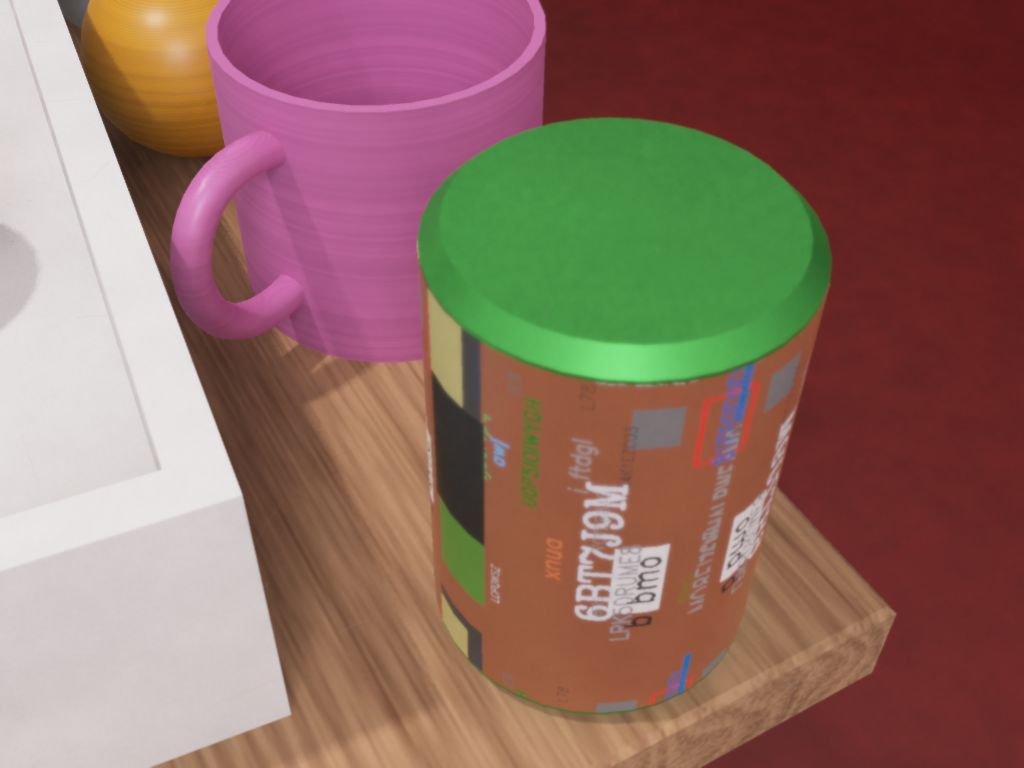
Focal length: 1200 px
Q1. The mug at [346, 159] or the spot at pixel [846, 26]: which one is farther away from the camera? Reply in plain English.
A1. The spot at pixel [846, 26].

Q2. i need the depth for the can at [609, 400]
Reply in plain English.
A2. Somewhere near 192 mm.

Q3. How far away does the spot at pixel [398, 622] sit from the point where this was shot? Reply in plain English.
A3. Depth: 282 mm.

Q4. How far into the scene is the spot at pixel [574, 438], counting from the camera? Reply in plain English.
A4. It's roughly 200 mm from the lens.

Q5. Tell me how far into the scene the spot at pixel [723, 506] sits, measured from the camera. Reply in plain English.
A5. The depth is 219 mm.

